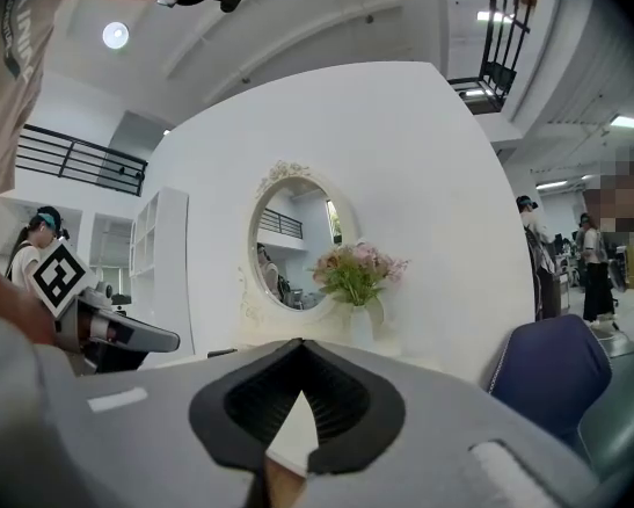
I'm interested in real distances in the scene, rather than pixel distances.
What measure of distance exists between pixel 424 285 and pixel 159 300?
142.1 cm

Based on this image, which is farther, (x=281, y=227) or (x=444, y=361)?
(x=281, y=227)

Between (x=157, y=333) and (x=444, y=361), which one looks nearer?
(x=157, y=333)

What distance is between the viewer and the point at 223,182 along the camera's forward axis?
96.5 centimetres

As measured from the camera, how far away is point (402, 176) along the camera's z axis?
1.819 feet

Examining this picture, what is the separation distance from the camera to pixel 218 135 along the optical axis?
108.5 centimetres

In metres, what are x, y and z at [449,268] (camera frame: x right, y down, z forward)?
(0.411, 0.043, 0.480)

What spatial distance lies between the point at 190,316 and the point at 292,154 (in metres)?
1.223

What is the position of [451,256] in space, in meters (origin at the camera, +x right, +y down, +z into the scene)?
(0.420, 0.008, 0.480)

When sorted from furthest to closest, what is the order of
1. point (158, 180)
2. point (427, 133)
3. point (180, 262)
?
point (158, 180) → point (180, 262) → point (427, 133)

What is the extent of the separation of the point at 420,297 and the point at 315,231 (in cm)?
43.6

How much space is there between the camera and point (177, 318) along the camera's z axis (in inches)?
37.62

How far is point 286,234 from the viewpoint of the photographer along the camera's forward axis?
74.5cm

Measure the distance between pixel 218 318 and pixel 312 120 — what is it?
1.158m

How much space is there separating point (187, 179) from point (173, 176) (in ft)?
1.419

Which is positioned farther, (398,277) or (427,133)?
(427,133)

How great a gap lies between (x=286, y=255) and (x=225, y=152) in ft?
2.923

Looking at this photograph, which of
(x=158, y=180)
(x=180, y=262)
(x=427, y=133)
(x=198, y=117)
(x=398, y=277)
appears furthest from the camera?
(x=158, y=180)

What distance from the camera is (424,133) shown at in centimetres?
53.4

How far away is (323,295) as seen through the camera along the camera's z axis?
63.8cm

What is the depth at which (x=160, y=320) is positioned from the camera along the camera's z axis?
842 millimetres

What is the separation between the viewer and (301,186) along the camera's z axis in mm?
717

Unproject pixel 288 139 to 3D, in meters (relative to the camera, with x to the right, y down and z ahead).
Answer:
(-0.136, -0.567, 0.774)
